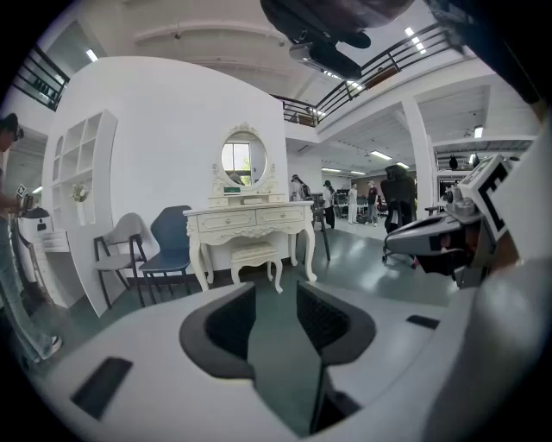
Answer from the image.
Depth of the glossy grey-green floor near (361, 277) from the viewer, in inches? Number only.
40.7
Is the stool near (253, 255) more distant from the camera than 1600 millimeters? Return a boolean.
false
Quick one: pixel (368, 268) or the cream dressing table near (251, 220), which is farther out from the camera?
pixel (368, 268)
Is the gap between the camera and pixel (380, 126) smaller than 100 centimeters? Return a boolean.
false
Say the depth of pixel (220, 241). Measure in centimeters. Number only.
76.4
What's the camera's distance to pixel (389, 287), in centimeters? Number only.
81.4
